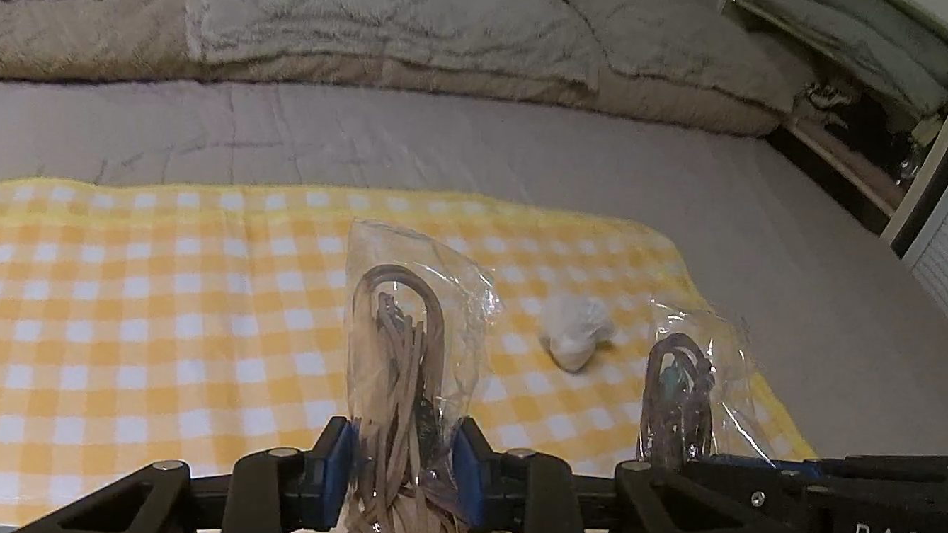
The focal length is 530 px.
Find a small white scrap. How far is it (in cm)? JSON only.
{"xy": [571, 328], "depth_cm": 37.3}
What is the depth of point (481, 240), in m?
0.485
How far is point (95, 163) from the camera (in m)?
0.436
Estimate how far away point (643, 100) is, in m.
0.917
